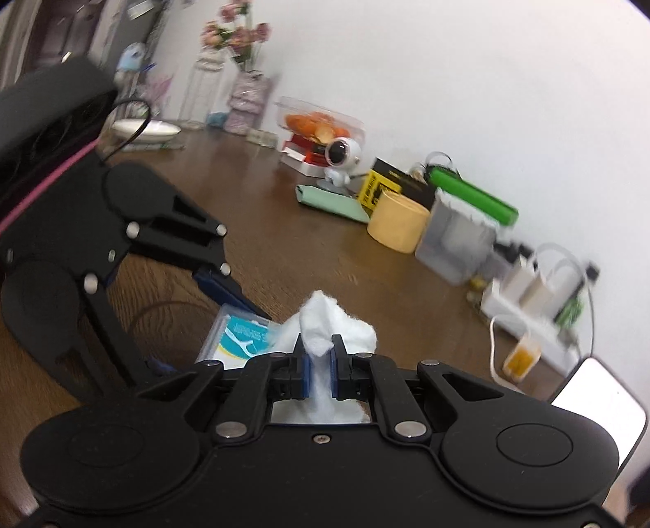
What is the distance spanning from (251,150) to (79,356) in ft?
2.830

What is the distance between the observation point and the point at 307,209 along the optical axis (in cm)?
54.7

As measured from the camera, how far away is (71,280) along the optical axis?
10.8cm

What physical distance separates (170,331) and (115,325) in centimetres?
8.7

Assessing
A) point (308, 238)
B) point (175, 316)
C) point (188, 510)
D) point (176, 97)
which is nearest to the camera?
point (188, 510)

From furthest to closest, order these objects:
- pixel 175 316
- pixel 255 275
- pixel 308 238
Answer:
pixel 308 238
pixel 255 275
pixel 175 316

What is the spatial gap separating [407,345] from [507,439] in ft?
0.856

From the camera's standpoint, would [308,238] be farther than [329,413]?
Yes

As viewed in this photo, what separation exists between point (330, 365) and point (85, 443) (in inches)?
3.69

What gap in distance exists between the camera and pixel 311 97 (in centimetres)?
86.4

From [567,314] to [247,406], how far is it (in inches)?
24.08

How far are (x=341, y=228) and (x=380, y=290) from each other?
0.177 m

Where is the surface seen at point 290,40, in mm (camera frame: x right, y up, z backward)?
(-118, 806, -883)

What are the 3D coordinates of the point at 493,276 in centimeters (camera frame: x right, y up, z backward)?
(32.3, -2.2, -52.2)

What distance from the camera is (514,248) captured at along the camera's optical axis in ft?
1.668

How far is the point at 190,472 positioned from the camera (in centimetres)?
3.8

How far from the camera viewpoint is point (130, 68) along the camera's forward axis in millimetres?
629

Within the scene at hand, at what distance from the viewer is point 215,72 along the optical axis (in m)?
0.828

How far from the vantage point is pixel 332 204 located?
1.884 ft

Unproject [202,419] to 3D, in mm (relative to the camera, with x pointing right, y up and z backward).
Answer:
(-31, -39, -65)

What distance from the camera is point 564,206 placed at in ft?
1.561

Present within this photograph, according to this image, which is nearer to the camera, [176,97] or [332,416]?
[332,416]

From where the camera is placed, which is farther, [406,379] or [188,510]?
[406,379]
